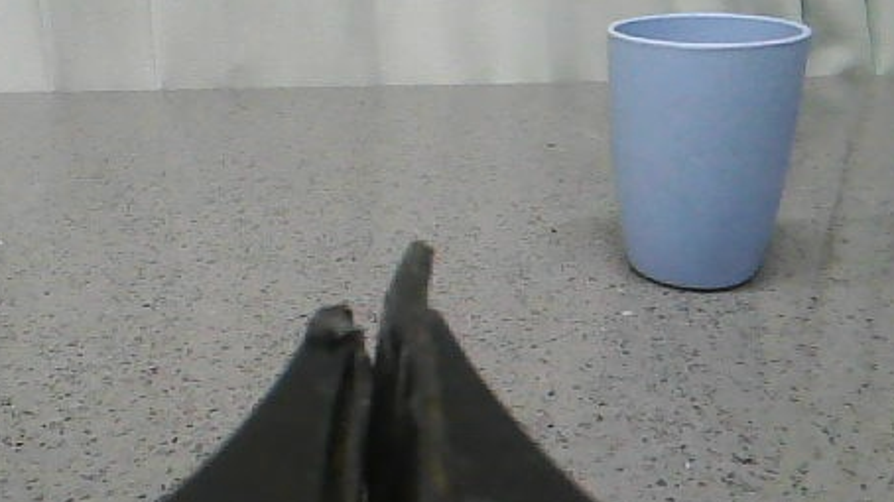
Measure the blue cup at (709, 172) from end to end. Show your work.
Actual size ≈ 12.3 cm
Edge pixels: (709, 12), (709, 290)
Size in pixels = 290 - 12 = 278 px
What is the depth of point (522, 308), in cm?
39.5
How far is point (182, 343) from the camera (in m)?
0.37
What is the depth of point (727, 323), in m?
0.38
